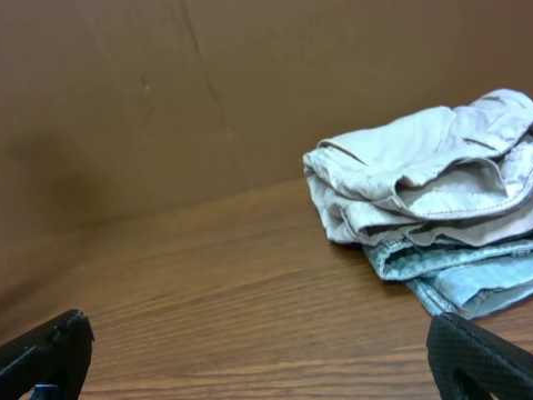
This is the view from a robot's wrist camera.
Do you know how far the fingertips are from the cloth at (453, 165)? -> 30.7 cm
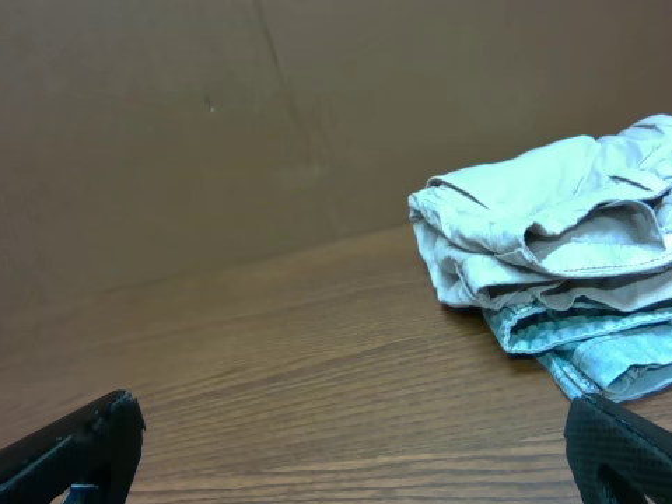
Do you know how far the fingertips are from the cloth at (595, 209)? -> 30.5 cm
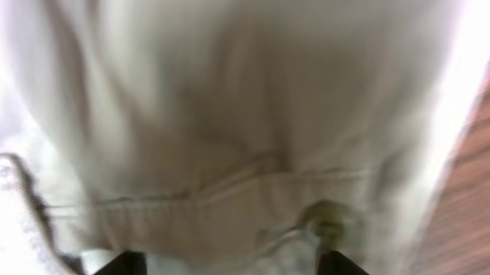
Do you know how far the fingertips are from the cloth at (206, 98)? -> 5.4 cm
